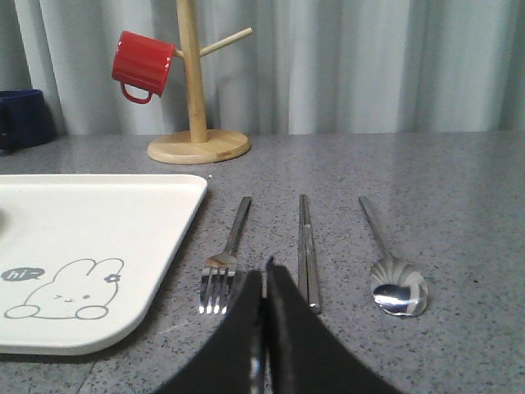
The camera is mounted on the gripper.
1. How far left or right of the fingertips is the grey rabbit drawing @ (80, 290)?
1: right: 13 centimetres 2: left: 13 centimetres
2
2. Determine the axial distance between the fingertips and the grey rabbit drawing @ (80, 290).
1: 7 centimetres 2: 10 centimetres 3: 14 centimetres
3
